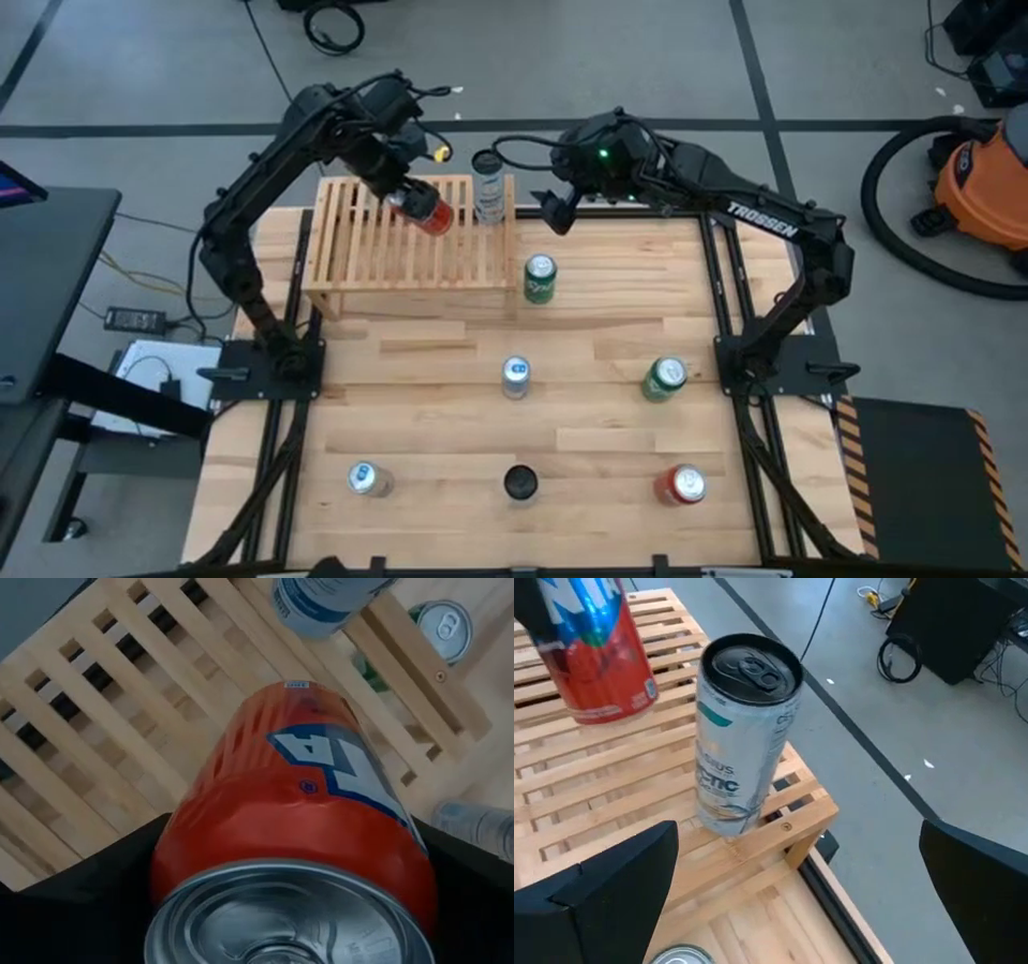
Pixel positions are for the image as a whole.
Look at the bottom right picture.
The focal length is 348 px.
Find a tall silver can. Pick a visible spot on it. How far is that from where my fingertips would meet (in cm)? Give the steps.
Where the fingertips would meet: at (803, 832), depth: about 10.9 cm
Tall silver can: at (742, 739), depth: about 18.6 cm
Ahead = object depth - fingertip depth = 18.6 - 10.9 = 7.7 cm
Right of the fingertips: about -2.5 cm
Down from the fingertips: about -3.6 cm
Distance = sqrt(ahead^2 + right^2 + down^2) = sqrt(7.7^2 + (-2.5)^2 + (-3.6)^2) = 8.9 cm
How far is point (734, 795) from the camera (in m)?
0.233
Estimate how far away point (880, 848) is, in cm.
145.6
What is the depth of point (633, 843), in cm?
8.6
